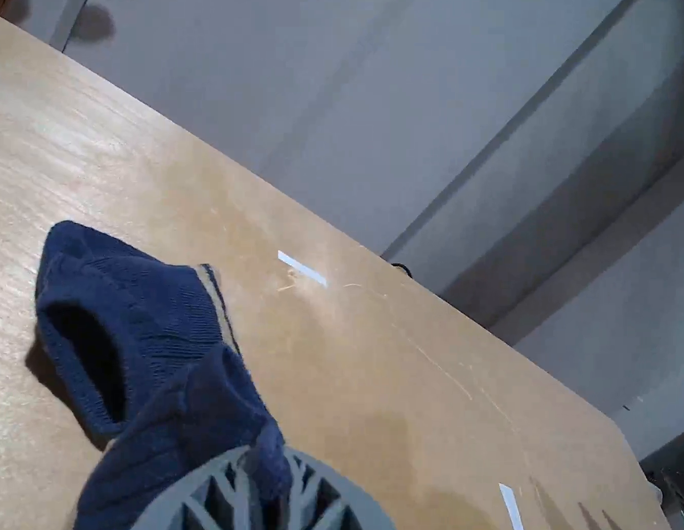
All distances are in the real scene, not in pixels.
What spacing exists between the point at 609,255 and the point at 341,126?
48.59 inches

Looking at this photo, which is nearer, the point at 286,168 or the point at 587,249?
the point at 286,168

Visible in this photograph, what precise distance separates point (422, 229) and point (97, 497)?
78.16 inches

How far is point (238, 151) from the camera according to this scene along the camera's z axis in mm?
1797

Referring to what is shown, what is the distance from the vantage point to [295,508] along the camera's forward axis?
0.092 meters

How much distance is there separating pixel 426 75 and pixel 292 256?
136.3 centimetres

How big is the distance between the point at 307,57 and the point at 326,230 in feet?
4.536

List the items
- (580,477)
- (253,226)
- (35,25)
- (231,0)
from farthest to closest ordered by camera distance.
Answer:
(231,0)
(35,25)
(580,477)
(253,226)

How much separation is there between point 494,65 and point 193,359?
160.3 centimetres

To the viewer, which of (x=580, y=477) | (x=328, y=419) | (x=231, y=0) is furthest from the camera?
(x=231, y=0)

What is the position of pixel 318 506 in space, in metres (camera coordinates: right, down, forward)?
(-0.004, 0.049, 0.096)

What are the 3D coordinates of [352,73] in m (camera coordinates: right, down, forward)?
(0.038, -0.585, 1.544)

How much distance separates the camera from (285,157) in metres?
1.704

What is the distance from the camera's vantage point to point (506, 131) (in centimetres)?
188.2

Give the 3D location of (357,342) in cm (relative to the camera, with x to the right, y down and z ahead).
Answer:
(1.2, 5.1, 33.8)

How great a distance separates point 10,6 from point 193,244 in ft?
4.905

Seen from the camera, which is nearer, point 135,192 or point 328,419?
point 328,419

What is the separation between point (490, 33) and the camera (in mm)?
1513

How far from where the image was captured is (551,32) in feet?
4.991

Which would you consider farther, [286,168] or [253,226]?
[286,168]

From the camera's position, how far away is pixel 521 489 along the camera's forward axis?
34.6cm

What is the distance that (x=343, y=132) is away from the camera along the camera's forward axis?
1.640 meters

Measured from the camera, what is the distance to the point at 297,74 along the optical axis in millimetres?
1679
